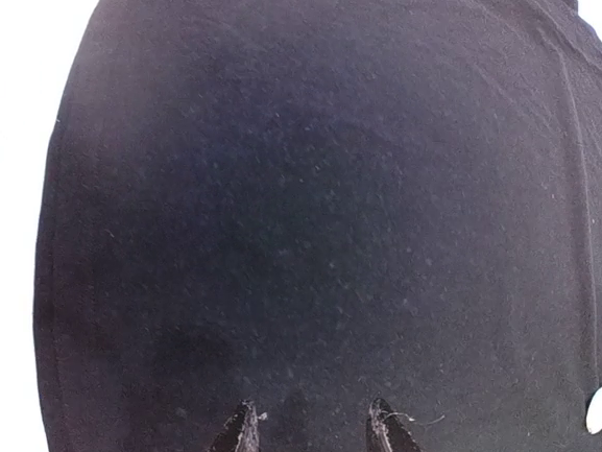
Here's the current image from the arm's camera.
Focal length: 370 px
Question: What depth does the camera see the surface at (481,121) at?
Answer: About 243 mm

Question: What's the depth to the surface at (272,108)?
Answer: About 200 mm

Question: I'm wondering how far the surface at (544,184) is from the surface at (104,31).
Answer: About 334 mm

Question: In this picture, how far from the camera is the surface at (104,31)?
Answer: About 184 mm

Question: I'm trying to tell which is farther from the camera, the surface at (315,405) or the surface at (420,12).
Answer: The surface at (420,12)

